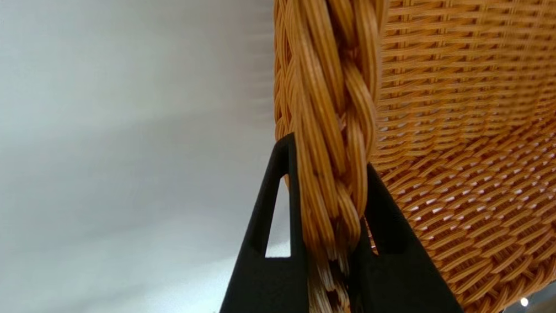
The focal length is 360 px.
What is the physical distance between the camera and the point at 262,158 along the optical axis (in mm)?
205

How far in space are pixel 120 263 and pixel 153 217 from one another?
1.43 inches

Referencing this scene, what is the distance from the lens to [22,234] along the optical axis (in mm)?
179

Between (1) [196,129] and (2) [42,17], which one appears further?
(1) [196,129]

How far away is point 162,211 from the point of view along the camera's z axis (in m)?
0.199

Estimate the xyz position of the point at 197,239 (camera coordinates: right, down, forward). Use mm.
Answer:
(-49, 50, 216)

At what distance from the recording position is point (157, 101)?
170mm

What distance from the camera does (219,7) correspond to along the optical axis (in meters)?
0.159

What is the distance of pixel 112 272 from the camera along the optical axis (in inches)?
8.19

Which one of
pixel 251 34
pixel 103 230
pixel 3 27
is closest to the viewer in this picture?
pixel 3 27

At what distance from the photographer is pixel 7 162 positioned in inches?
6.35

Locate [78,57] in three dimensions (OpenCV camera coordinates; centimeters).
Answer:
(-8.3, -4.1, 15.1)

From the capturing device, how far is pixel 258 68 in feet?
0.585

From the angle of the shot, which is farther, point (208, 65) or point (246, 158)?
point (246, 158)

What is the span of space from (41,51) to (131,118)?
43mm

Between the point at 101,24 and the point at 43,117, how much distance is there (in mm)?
48

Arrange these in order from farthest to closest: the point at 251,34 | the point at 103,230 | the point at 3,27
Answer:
the point at 103,230
the point at 251,34
the point at 3,27

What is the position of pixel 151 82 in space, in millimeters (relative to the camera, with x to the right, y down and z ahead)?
(-57, -34, 165)

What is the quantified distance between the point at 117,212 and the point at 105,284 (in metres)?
0.051

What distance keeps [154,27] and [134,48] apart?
12 mm

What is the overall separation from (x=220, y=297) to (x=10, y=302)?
118mm

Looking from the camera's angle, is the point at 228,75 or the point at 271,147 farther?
the point at 271,147

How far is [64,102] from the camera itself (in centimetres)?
15.7
